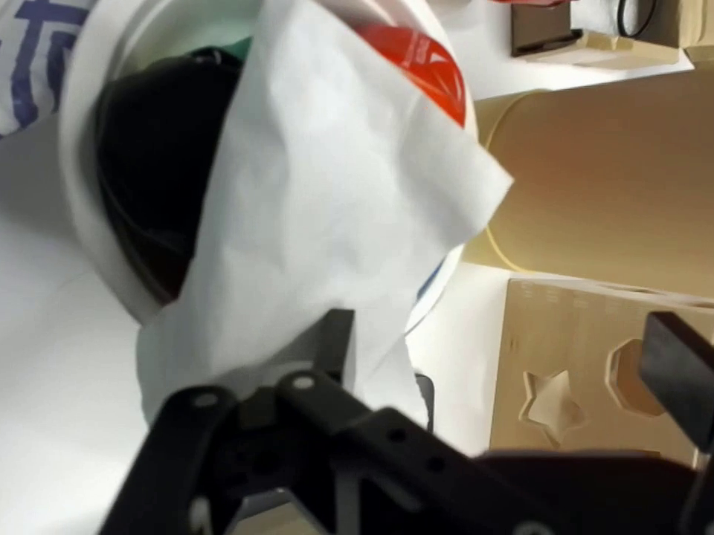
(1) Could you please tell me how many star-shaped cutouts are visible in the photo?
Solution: There is one star-shaped cutout visible.
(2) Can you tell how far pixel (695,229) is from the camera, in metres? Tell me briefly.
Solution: Pixel (695,229) lies at roughly 0.184 meters from the camera.
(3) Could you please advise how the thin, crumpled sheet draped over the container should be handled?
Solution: Please pinch it gently by a loose edge and lift it slowly so that it doesn't tear or drag out the things beneath it.
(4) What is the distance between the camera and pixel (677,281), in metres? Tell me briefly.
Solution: Measured from the camera, pixel (677,281) is 0.204 meters away.
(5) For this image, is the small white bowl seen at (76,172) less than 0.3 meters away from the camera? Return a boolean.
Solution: True
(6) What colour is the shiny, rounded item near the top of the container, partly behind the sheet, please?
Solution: The shiny, rounded item there is red.
